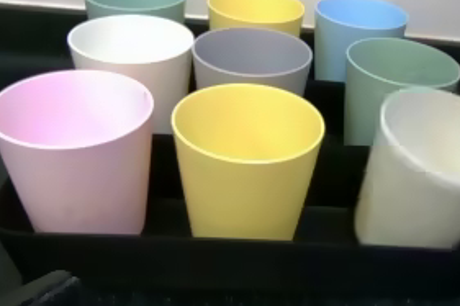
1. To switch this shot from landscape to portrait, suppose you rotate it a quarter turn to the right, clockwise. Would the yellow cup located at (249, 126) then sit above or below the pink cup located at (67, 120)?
below
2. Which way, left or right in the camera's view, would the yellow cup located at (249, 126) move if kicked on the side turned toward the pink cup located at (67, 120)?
right
